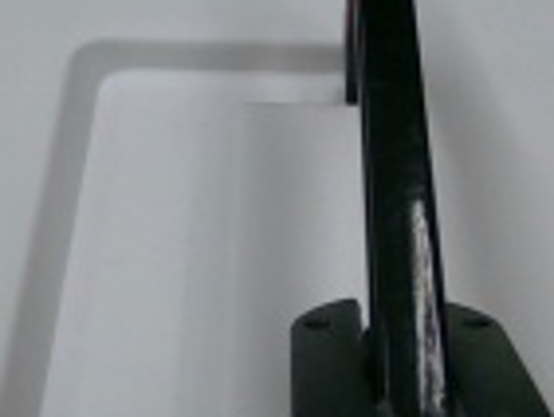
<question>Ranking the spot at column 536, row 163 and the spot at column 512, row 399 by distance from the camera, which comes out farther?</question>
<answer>Checking the spot at column 536, row 163 against the spot at column 512, row 399, the farther from the camera turns out to be the spot at column 536, row 163.</answer>
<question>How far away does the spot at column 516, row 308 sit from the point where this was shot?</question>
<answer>The z-distance from the camera to the spot at column 516, row 308 is 6.2 in.</answer>
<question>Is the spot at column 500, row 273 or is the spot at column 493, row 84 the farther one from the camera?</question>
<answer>Checking the spot at column 500, row 273 against the spot at column 493, row 84, the farther from the camera turns out to be the spot at column 493, row 84.</answer>
